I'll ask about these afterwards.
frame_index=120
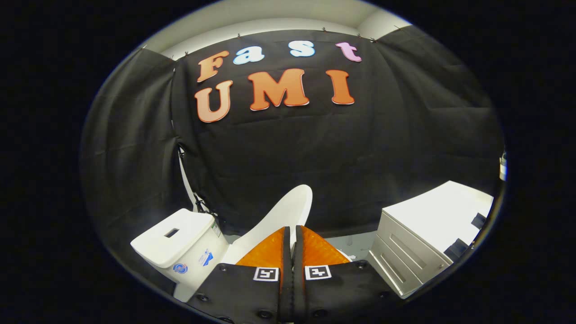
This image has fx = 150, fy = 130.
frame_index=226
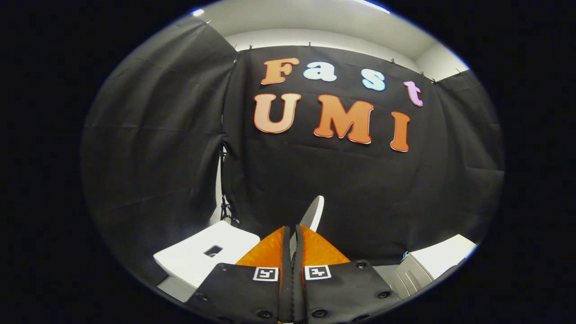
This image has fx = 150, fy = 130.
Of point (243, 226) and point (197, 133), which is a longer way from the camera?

point (243, 226)

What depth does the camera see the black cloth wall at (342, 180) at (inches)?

39.5 inches

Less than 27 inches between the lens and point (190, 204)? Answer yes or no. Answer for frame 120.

no

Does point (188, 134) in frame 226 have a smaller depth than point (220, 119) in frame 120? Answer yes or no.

yes

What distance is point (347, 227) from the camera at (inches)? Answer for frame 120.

48.4 inches

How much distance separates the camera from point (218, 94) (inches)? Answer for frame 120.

37.2 inches

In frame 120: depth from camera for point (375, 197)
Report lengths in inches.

44.8 inches

